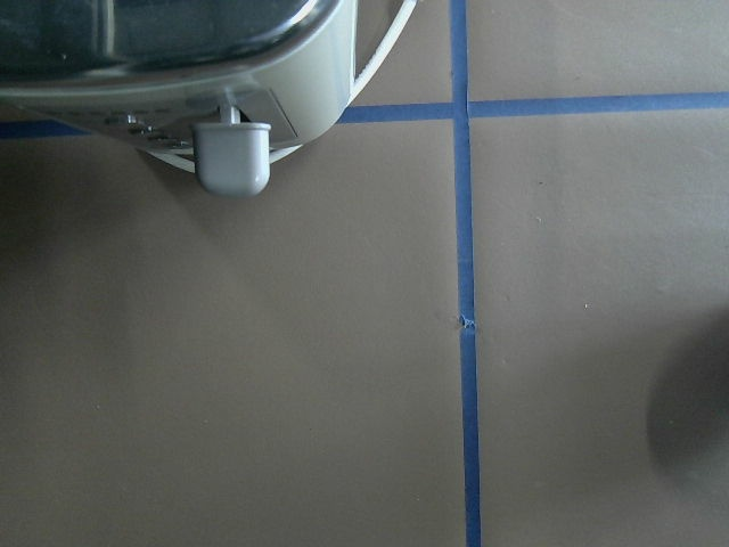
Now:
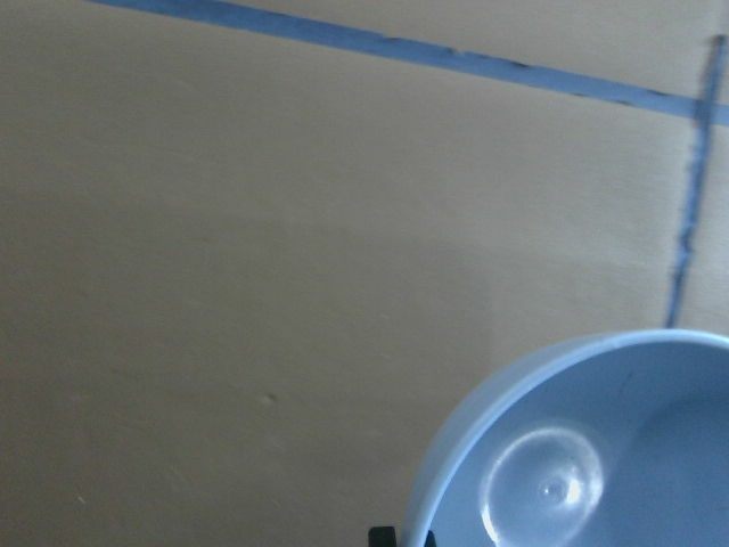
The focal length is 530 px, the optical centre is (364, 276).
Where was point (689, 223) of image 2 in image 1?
out of view
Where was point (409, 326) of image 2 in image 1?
out of view
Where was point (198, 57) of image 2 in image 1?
[677, 137]
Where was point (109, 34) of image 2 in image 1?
[627, 134]
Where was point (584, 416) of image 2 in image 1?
out of view
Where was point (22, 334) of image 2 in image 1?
[598, 315]
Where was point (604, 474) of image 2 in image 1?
out of view
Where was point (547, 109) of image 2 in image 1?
out of view
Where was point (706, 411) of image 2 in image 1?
out of view
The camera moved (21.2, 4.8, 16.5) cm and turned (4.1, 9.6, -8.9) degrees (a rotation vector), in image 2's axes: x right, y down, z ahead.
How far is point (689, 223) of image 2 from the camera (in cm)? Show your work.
Match in image 1: out of view, so can't triangulate
Depth by eye ≈ 24.6 cm
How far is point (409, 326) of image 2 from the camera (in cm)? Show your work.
Match in image 1: out of view, so can't triangulate
Depth by eye ≈ 22.3 cm
